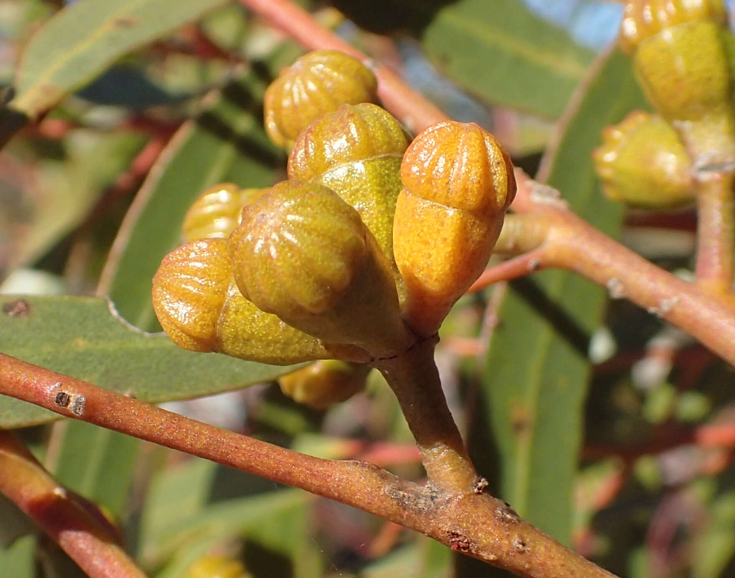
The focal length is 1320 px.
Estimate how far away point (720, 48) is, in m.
0.097
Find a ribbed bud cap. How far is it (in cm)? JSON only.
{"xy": [297, 248], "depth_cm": 6.7}
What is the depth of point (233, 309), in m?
0.073
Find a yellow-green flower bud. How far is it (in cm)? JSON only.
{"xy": [448, 217], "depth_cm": 7.2}
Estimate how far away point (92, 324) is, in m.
0.099
